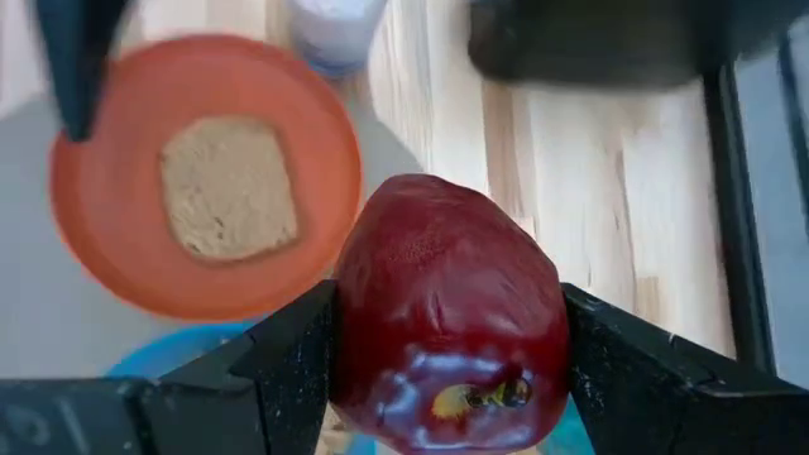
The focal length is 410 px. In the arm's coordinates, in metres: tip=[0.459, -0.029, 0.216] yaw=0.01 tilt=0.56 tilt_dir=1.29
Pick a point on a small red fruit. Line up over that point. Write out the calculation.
Small red fruit: at (441, 315)
Going straight down, the gripper lands at: (450, 300)
Error right in the picture ~ -0.011 m
Error up in the picture ~ -0.003 m
Picture right, in the arm's axes = (cos(yaw), sin(yaw)) = (cos(0.01), sin(0.01)) = (1.000, 0.010)
Picture up, in the arm's axes = (-sin(yaw), cos(yaw)) = (-0.010, 1.000)
Move = error right * picture right + error up * picture up = -0.011 * (1.000, 0.010) + (-0.003) * (-0.010, 1.000) = (-0.011, -0.003) m
Target = tip + move = (0.459, -0.029) + (-0.011, -0.003) = (0.448, -0.032) m
Distance to move = sqrt((-0.011)**2 + (-0.003)**2) = 0.011 m
Lined up to begin with (within 0.02 m)? 0.011 < 0.02, so yes
